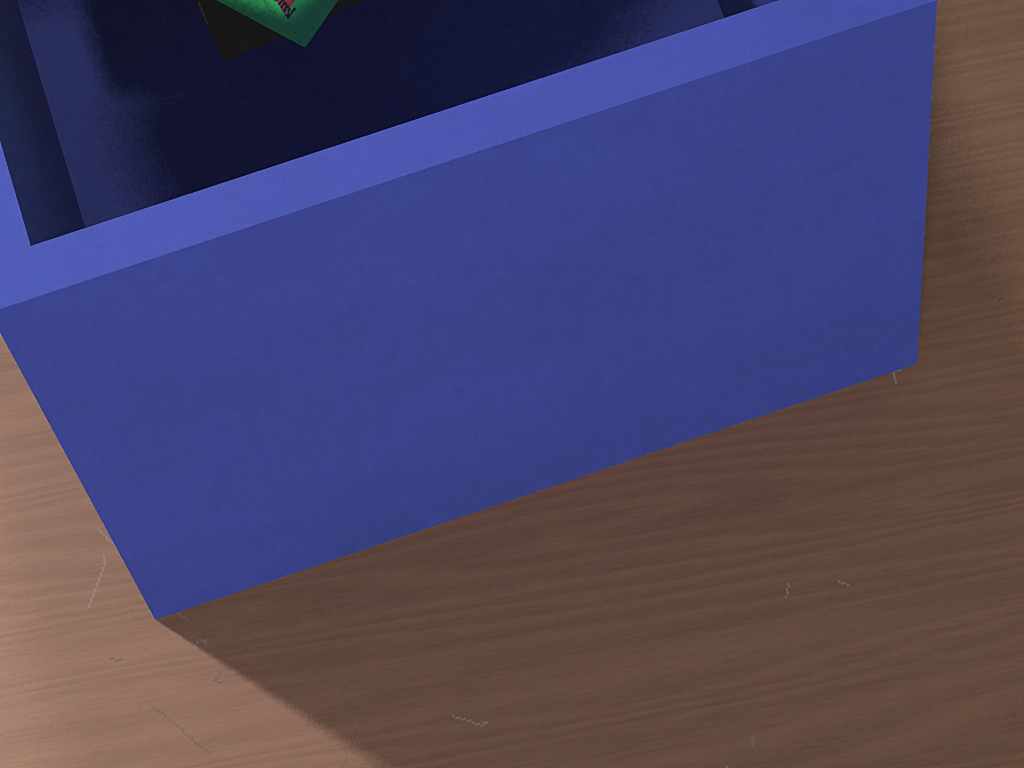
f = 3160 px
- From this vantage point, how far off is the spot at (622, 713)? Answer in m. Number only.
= 0.759
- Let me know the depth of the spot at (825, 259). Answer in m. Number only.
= 0.724
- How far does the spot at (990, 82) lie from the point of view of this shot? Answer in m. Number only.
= 0.823
